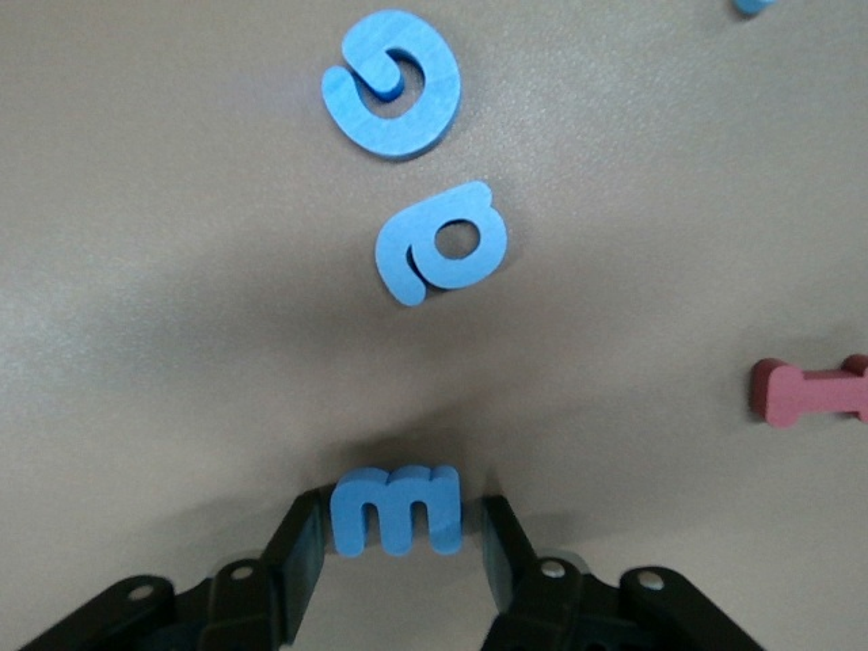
**Question:** Need to know how long the blue curled letter seen at column 408, row 236 is before moving on. Report lengths in cm. Format: JSON
**Answer:** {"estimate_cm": 3.3}

**Question:** gripper aperture needed for the blue curled letter seen at column 408, row 236? Report lengths in cm. Format: JSON
**Answer:** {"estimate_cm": 2.3}

